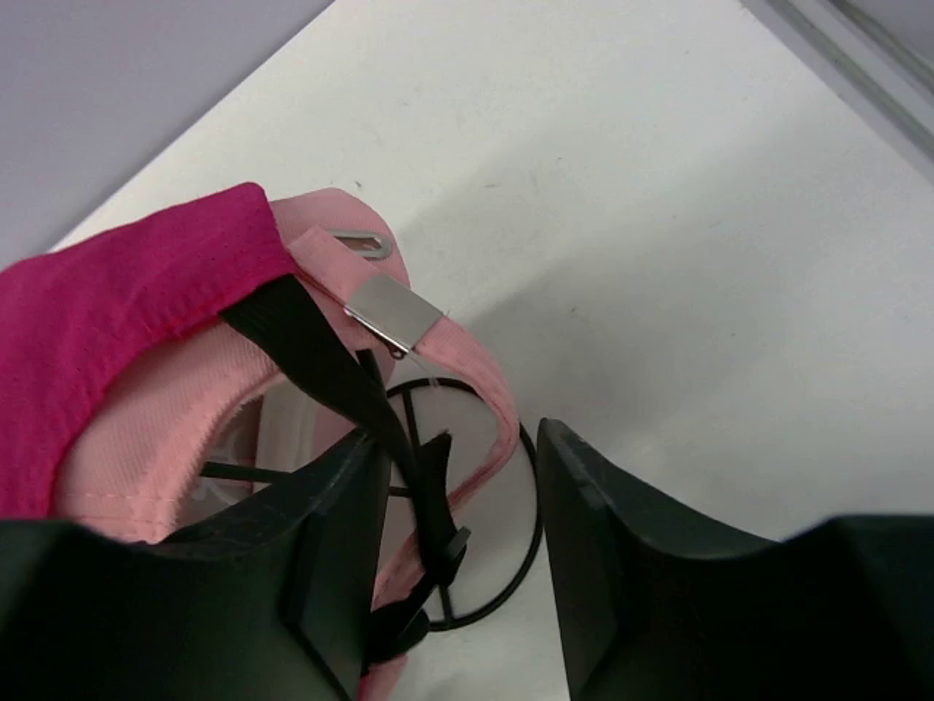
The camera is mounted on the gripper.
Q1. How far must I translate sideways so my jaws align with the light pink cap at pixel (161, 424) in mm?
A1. left: 63

